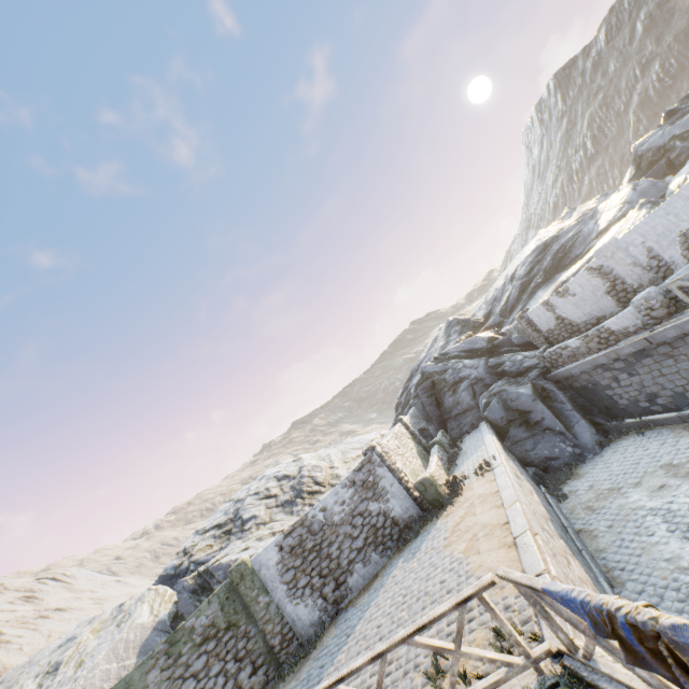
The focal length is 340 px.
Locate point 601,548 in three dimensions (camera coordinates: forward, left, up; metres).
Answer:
(10.21, -7.61, -6.05)

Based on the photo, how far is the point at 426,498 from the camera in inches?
488

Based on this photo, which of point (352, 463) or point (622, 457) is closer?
point (622, 457)

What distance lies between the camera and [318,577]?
36.9 feet

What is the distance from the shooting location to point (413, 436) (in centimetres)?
1866

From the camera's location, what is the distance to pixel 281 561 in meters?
11.3

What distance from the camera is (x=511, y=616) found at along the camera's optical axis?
5.43 m

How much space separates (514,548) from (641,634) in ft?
15.9

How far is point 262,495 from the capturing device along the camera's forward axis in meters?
20.9

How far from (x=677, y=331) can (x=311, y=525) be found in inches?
531

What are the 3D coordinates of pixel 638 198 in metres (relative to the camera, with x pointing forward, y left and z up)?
(22.00, -18.80, 9.32)

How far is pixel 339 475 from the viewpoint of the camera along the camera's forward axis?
65.1 feet

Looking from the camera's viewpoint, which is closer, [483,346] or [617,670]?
[617,670]

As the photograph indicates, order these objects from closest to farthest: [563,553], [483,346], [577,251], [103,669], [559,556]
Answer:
[559,556] < [563,553] < [103,669] < [483,346] < [577,251]

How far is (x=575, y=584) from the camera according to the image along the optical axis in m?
6.44

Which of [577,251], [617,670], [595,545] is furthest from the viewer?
[577,251]

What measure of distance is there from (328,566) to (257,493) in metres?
11.2

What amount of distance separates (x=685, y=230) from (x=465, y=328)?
55.8ft

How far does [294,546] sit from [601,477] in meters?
11.8

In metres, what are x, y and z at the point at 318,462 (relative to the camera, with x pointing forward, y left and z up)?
(22.80, 1.75, -7.80)

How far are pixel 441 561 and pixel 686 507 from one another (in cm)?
681

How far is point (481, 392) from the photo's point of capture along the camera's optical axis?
19266 mm

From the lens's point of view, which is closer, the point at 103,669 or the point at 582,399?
the point at 103,669
